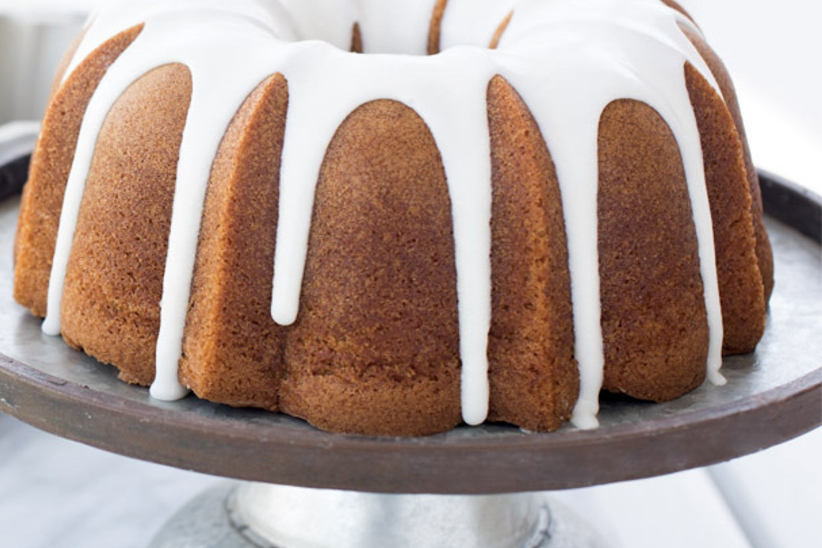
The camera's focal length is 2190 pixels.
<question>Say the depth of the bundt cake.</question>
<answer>Somewhere near 692 mm.</answer>
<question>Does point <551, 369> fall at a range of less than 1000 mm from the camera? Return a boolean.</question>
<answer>True</answer>
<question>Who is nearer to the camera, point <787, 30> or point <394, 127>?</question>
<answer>Should be point <394, 127>.</answer>
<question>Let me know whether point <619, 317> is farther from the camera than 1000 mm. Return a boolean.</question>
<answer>False</answer>
